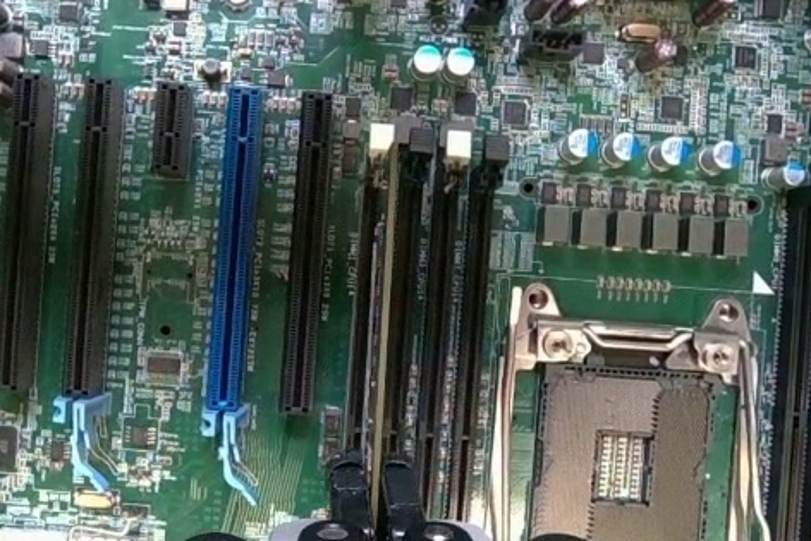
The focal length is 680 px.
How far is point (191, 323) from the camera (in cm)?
19.7
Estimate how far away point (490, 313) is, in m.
0.195
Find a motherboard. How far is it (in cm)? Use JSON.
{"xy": [165, 256], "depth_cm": 19.7}
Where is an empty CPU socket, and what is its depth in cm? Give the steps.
Position in the image: (626, 454)
Opposite edges: (540, 458), (703, 470)
Size in pixels = √((703 − 540)² + (470 − 458)²) = 163 px
Real size ≈ 4.8 cm
Depth = focal length × real size ÷ size in pixels = 680 × 4.8 ÷ 163 = 20.0 cm
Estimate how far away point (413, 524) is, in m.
0.120
